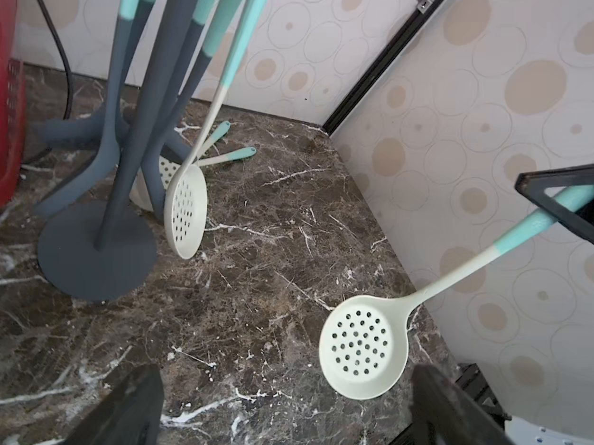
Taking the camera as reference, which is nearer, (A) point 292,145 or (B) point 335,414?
(B) point 335,414

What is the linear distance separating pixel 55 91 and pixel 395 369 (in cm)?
63.5

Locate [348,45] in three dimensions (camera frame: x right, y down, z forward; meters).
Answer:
(0.133, -0.436, 0.810)

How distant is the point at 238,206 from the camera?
607 mm

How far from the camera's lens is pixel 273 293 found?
552 mm

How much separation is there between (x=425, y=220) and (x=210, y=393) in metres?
0.658

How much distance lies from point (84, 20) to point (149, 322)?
496mm

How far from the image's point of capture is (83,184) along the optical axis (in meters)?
0.276

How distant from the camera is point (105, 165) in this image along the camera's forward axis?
0.912 ft

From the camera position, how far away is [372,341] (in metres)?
0.359

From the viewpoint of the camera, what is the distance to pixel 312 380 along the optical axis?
512 mm

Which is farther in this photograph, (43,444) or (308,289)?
(308,289)

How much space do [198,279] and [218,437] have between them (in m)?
0.191

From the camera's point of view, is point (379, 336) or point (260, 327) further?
point (260, 327)

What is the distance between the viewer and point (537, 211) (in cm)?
29.5

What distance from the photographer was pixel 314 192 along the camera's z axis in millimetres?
776

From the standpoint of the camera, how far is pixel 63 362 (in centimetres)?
34.4

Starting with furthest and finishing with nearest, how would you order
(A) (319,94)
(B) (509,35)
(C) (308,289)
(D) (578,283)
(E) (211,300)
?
1. (A) (319,94)
2. (B) (509,35)
3. (D) (578,283)
4. (C) (308,289)
5. (E) (211,300)

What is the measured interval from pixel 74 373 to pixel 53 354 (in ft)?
0.096

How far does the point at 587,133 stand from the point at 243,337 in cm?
71.5

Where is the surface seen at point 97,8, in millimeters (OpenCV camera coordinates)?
(-346, -347, 513)

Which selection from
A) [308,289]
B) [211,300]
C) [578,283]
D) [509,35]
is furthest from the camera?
[509,35]

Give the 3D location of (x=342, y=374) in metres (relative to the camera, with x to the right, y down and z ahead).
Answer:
(0.047, 0.151, 0.354)
